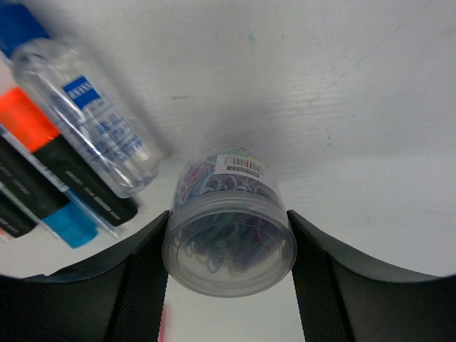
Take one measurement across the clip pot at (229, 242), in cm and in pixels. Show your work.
True size ≈ 6.6 cm
Opposite edges: (197, 161), (245, 295)
Size in pixels = √((245 − 197)² + (295 − 161)²) = 142 px
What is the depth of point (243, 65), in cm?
15.7
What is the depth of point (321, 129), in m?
0.18
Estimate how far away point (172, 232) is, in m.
0.11
